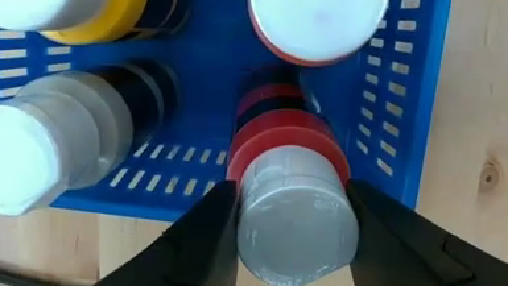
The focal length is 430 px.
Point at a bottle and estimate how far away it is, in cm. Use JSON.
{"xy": [44, 140], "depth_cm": 9.3}
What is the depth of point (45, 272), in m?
0.220
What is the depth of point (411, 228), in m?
0.077
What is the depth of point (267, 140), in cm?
10.9
